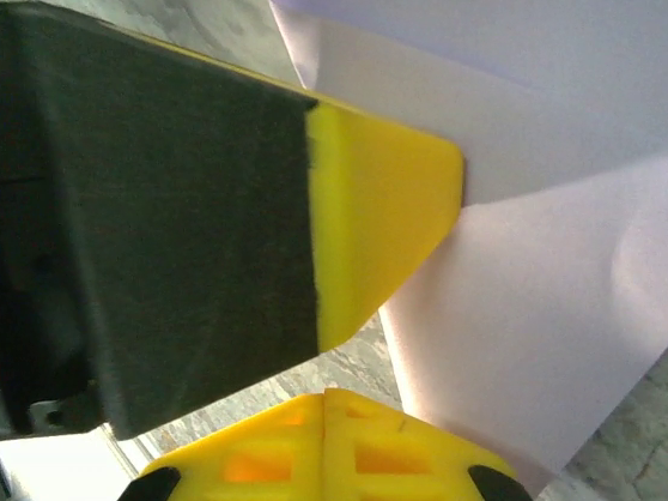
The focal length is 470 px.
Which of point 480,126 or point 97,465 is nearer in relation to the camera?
point 480,126

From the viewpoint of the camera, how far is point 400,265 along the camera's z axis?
75 mm

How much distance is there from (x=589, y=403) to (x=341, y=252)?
0.056 m

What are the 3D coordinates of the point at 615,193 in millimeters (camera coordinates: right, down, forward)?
(44, -9, 73)

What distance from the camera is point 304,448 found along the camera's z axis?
0.070 meters

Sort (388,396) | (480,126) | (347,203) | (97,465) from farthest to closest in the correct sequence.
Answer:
(97,465), (388,396), (480,126), (347,203)

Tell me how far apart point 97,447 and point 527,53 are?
0.331 m

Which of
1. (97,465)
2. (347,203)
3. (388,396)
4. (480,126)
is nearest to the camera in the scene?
(347,203)

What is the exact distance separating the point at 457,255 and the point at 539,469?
0.046 meters

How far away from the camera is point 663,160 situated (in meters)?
0.068

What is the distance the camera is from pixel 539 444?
93mm

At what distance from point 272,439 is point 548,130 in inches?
2.60

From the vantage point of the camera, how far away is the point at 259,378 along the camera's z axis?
6.8 centimetres

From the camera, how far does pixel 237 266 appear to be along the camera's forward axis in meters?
0.061

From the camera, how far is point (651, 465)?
0.265ft

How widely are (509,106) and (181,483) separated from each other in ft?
0.250

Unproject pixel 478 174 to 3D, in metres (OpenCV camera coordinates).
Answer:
(0.026, -0.014, 0.086)

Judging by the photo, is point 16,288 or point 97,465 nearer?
point 16,288

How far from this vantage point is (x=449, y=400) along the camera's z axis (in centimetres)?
10.5

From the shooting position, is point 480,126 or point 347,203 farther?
point 480,126

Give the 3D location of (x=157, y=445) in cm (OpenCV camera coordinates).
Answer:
(-8.8, 9.7, 23.1)

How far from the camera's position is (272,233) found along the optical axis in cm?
6.0

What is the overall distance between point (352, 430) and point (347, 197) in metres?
0.038
